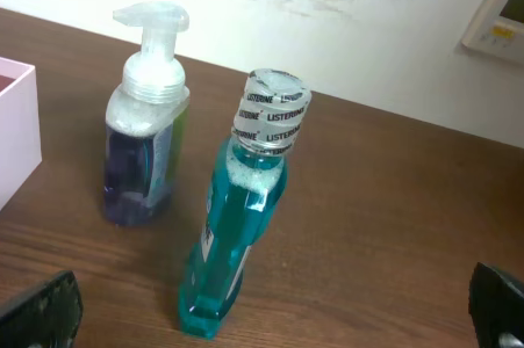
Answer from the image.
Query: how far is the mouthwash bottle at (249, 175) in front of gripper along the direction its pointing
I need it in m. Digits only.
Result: 0.086
